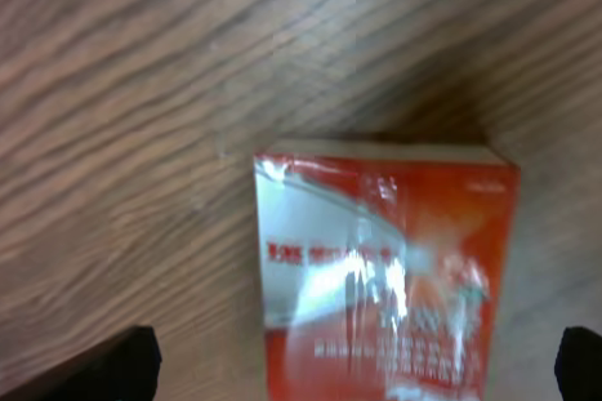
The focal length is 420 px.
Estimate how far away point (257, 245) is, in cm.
15.4
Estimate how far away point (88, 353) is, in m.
0.08
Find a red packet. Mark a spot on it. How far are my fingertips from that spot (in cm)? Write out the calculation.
Where the fingertips would meet: pixel (351, 350), depth ≈ 9.5 cm
Red packet: pixel (386, 215), depth ≈ 11.3 cm
Forward = object depth - fingertip depth = 11.3 - 9.5 = 1.8 cm
Right of the fingertips ≈ 0.9 cm
Down from the fingertips ≈ -3.0 cm
Total distance = √(forward² + right² + down²) = √(1.8² + 0.9² + (-3.0)²) = 3.6 cm
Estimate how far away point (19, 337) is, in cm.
17.9
